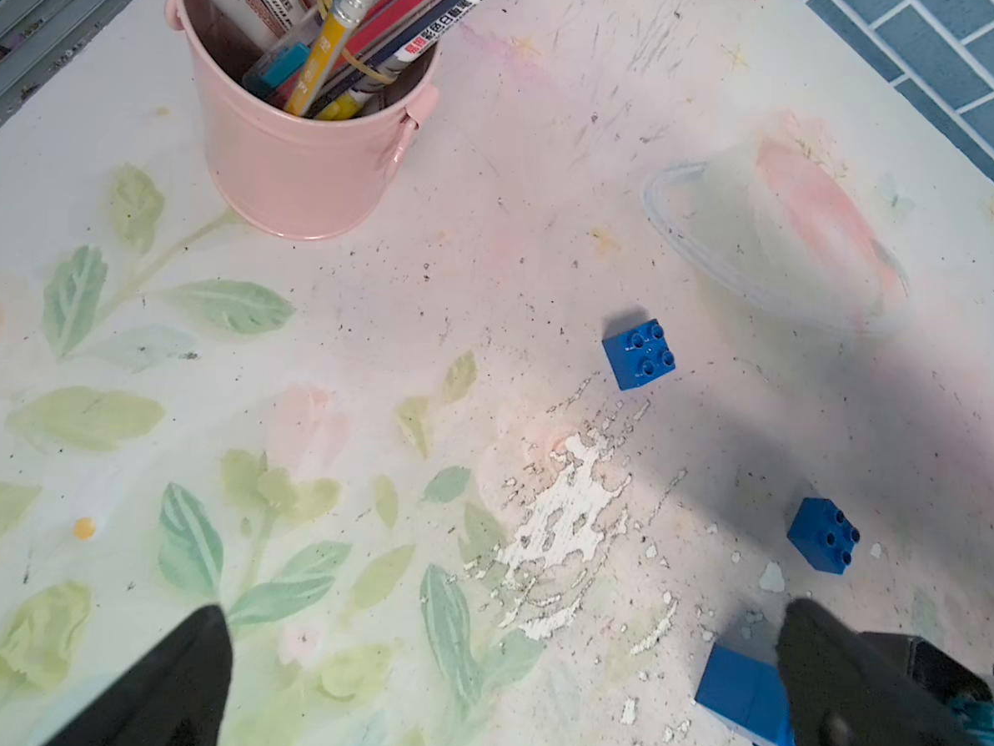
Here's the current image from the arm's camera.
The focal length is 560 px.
> Which side of the small blue brick at (x=742, y=696) is its far side from the gripper, right or left, as the camera sees it?
[a] right [b] left
a
> Which has less clearance from the photo's top edge, the small blue brick at (x=742, y=696) or the blue lego assembly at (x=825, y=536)?
[a] the small blue brick [b] the blue lego assembly
b
